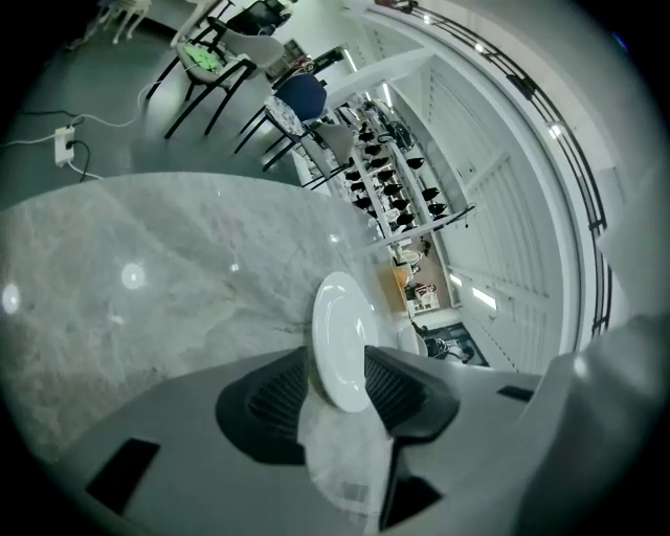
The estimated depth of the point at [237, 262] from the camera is 0.089 metres.
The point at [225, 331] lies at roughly 0.069 metres from the camera.
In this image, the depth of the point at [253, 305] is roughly 0.090 metres.
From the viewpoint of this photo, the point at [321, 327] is 0.143 metres away.
